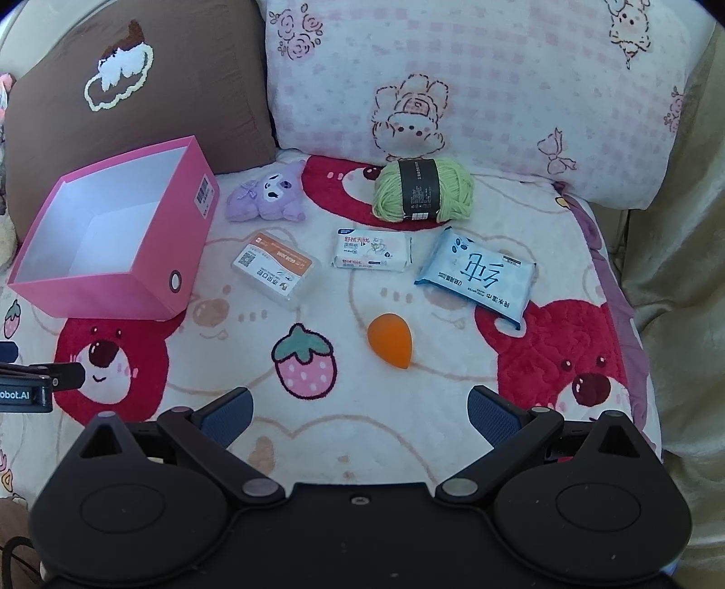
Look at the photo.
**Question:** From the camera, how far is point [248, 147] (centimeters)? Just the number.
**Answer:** 42.5

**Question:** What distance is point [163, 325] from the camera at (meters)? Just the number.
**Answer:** 0.346

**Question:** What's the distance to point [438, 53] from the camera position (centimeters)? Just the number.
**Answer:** 31.1

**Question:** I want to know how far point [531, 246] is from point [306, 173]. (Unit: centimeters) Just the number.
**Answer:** 31.9

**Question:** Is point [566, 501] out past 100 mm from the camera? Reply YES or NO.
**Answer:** NO

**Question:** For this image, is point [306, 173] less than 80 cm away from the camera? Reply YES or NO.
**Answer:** YES

